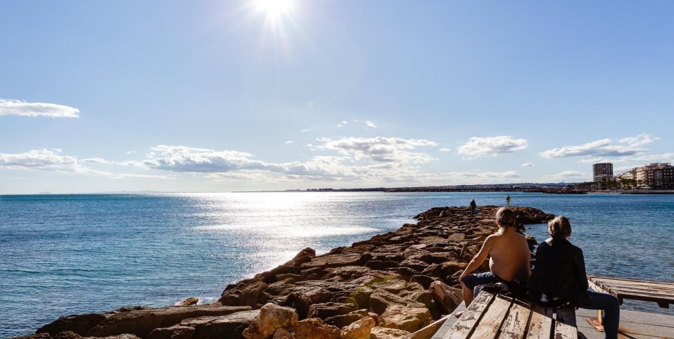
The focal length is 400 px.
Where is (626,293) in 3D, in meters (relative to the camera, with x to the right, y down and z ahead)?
(3.70, 1.58, 5.06)

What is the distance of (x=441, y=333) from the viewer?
485cm

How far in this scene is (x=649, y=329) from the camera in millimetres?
5336

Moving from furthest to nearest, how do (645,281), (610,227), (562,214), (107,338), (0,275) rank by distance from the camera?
(562,214) > (610,227) > (0,275) > (107,338) > (645,281)

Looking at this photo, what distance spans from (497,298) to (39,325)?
13.2m

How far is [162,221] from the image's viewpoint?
2035 inches

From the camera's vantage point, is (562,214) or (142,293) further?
(562,214)

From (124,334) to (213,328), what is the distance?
2008mm

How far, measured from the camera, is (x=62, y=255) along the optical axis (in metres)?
24.6

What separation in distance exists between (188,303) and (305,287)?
5.27m

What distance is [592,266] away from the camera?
1566 centimetres

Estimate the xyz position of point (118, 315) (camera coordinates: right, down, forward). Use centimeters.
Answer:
(-490, 328, 888)

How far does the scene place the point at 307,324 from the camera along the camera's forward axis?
6.91 metres

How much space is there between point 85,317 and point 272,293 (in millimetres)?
4463

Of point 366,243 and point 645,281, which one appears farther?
point 366,243

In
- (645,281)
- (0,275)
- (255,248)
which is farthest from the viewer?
(255,248)

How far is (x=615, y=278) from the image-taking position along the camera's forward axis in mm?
5855

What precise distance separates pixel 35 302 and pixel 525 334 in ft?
54.7

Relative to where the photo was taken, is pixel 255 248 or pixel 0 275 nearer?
pixel 0 275

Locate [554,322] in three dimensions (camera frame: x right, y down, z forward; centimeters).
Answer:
(216, 151, 392)

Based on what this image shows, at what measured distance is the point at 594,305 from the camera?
4.67 meters

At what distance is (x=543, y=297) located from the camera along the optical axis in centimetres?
454

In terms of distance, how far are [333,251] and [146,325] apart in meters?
10.9
